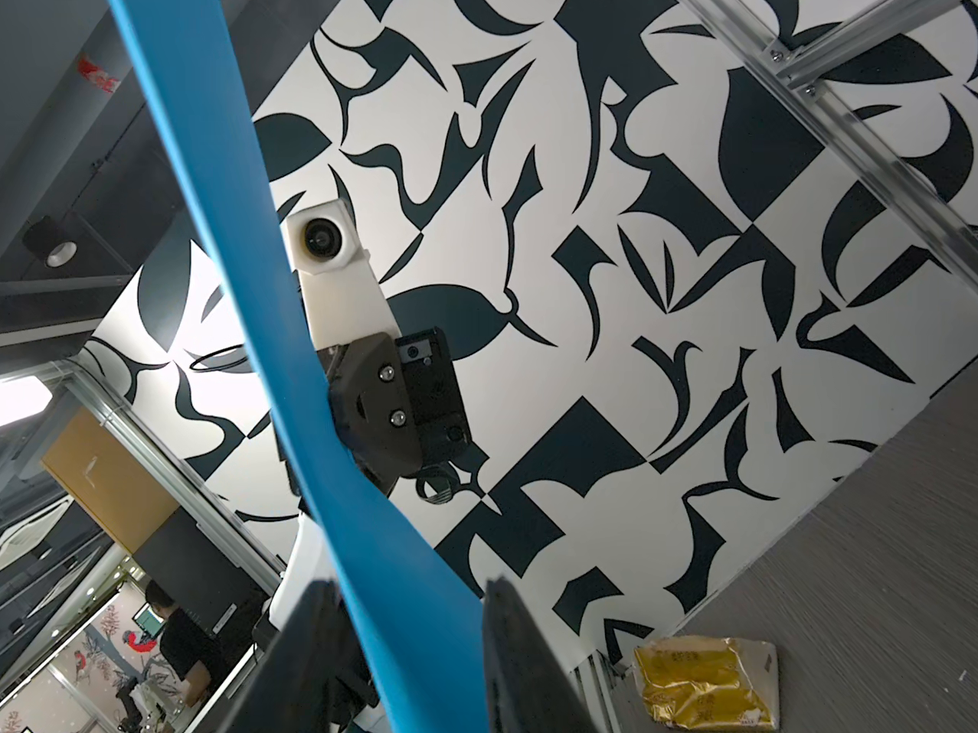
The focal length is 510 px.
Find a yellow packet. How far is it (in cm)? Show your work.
Pixel: (704, 680)
Edges: (636, 683), (779, 683)
Apparent size = 779 - 636 = 143 px
Actual size: about 15.8 cm
Depth = focal length * actual size / apparent size = 510 * 15.8 / 143 = 56.3 cm
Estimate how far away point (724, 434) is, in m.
0.739
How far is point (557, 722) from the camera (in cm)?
6.2
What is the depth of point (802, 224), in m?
0.693
